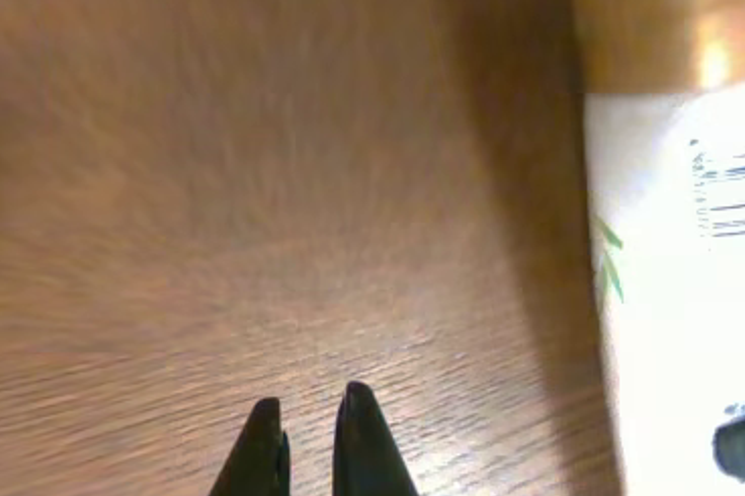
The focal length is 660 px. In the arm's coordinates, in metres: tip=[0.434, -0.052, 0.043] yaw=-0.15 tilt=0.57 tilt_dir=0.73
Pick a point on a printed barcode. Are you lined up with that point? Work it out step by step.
Printed barcode: at (725, 171)
Where the gripper would land: (198, 341)
Error right in the picture ≈ 0.117 m
Error up in the picture ≈ 0.040 m
Picture right, in the arm's axes = (cos(yaw), sin(yaw)) = (cos(-0.15), sin(-0.15)) = (0.989, -0.149)
Picture up, in the arm's axes = (-sin(yaw), cos(yaw)) = (0.149, 0.989)
Move = error right * picture right + error up * picture up = 0.117 * (0.989, -0.149) + 0.040 * (0.149, 0.989) = (0.122, 0.022) m
Target = tip + move = (0.434, -0.052) + (0.122, 0.022) = (0.556, -0.030) m
Length of the move = sqrt(0.122^2 + 0.022^2) = 0.124 m
Lined up (within 0.02 m)? 0.124 >= 0.02, so no
